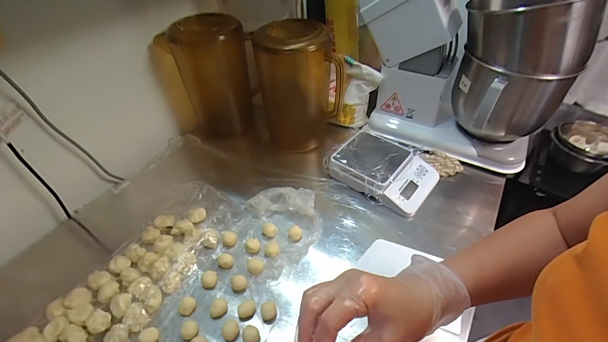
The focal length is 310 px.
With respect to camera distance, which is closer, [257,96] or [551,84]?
[551,84]

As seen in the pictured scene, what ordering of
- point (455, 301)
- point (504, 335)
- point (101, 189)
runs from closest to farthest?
point (455, 301), point (504, 335), point (101, 189)

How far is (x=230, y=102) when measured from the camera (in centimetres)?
94.9

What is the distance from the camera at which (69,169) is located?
0.736 metres

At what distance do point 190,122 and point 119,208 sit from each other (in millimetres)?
385

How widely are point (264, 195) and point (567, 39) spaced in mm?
660

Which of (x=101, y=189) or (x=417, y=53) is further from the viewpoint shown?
(x=101, y=189)

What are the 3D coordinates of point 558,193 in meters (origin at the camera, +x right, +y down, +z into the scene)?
(1.154, 0.103, 1.395)

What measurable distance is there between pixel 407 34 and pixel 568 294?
63.4cm

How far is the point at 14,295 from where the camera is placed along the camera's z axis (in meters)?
0.586

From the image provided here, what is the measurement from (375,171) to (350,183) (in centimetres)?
6.2

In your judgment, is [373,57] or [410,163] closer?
[410,163]

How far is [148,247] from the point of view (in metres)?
0.621

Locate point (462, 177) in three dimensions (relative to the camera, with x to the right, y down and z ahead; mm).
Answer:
(402, 17, 782)

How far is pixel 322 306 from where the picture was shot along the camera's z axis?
0.253m

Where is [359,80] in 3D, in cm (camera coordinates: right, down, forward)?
(14.9, -24.6, 83.3)

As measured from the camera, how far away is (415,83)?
0.777 meters

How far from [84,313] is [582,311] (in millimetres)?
664

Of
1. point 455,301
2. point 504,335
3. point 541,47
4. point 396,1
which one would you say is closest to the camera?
point 455,301

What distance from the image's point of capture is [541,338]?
216 mm

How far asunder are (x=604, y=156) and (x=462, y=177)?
1026mm

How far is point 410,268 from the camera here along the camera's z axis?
0.309m

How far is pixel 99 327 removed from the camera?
51.2cm
